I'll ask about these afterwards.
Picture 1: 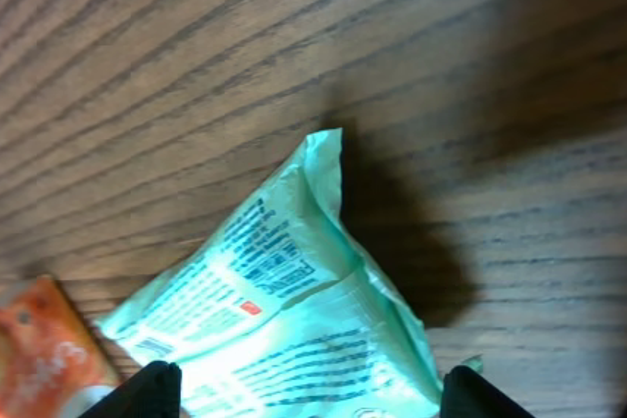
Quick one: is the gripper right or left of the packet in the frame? Right.
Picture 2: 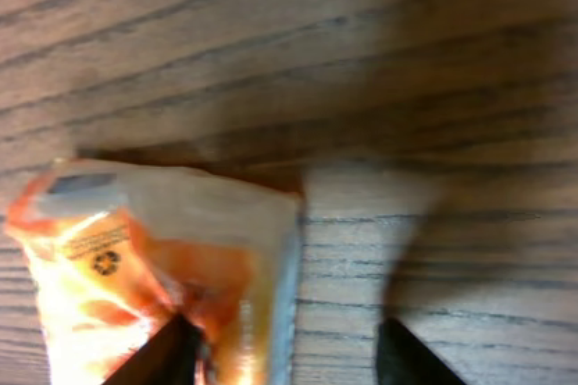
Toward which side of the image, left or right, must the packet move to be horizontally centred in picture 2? Right.
